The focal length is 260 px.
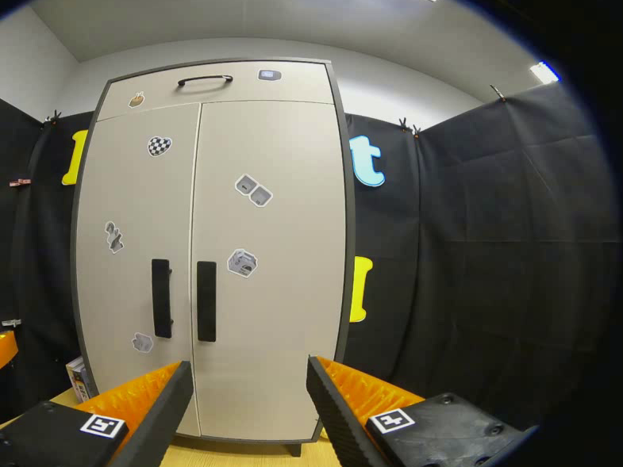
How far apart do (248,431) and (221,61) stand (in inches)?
36.45

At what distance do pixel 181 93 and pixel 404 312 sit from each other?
52.94 inches

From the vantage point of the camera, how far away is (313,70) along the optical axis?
1.547ft

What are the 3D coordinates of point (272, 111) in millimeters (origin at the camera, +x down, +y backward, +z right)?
(-260, -424, -57)

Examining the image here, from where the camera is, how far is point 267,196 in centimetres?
39.6

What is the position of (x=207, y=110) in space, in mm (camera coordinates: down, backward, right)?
(-270, -401, -178)

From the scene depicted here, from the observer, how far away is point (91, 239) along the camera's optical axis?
0.328m

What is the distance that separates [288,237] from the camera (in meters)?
0.398

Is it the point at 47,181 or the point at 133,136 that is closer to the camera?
the point at 133,136

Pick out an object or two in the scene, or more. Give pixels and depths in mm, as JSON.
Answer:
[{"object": "tall beige cabinet", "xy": [217, 259], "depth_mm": 365}, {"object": "small box", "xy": [78, 378], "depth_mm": 330}]

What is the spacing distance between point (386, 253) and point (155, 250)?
1.053m

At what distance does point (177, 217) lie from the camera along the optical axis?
0.366 m

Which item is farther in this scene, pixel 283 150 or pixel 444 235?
pixel 444 235

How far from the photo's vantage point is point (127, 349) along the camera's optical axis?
1.072 feet

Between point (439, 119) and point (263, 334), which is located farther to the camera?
point (439, 119)

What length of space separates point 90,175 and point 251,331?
0.448 m

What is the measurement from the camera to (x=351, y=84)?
1514 millimetres

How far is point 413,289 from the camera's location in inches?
48.20
